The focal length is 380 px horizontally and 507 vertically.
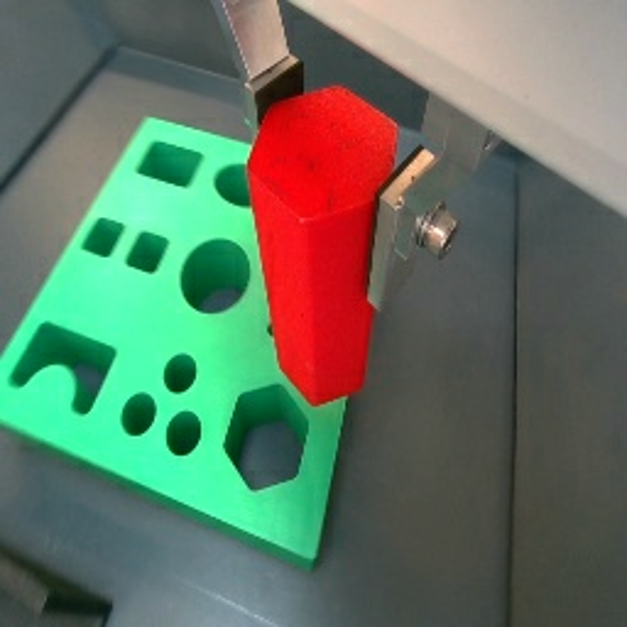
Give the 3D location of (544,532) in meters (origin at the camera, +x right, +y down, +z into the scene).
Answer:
(0.153, 0.106, 0.244)

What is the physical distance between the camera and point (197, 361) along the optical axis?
0.842 feet

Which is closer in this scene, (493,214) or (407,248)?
(407,248)

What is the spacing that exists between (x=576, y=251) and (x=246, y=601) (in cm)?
31.6

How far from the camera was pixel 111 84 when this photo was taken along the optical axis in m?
0.459

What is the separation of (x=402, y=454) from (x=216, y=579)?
0.145 meters

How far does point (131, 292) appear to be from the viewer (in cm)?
27.8

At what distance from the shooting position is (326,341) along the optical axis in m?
0.160

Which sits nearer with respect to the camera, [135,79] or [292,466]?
[292,466]

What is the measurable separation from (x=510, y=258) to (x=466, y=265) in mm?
46

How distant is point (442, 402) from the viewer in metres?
0.302

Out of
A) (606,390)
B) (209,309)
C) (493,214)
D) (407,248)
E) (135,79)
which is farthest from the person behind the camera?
(135,79)

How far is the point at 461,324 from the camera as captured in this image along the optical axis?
0.332 meters

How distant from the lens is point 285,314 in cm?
16.3

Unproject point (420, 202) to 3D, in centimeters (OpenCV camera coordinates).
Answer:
(3.3, -2.4, 11.1)

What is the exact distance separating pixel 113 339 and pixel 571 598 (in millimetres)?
309

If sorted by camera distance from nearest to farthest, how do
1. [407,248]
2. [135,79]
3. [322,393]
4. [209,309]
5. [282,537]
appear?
[407,248]
[322,393]
[282,537]
[209,309]
[135,79]

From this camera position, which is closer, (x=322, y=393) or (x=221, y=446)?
(x=322, y=393)

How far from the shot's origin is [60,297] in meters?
0.275

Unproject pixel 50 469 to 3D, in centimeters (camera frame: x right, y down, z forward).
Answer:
(-18.5, 8.4, 27.3)

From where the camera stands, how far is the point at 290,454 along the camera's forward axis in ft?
0.923

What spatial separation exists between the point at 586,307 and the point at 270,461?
24.8 centimetres

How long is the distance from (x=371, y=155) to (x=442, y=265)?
9.97 inches
